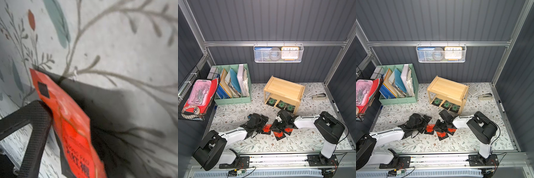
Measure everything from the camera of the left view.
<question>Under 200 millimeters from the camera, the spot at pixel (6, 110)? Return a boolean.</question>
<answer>false</answer>
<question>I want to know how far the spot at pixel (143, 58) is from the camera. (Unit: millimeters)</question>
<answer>59 millimeters</answer>
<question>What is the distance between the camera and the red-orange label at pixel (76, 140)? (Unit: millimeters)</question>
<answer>106 millimeters</answer>
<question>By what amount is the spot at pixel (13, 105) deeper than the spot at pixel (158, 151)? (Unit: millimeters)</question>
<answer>153 millimeters</answer>
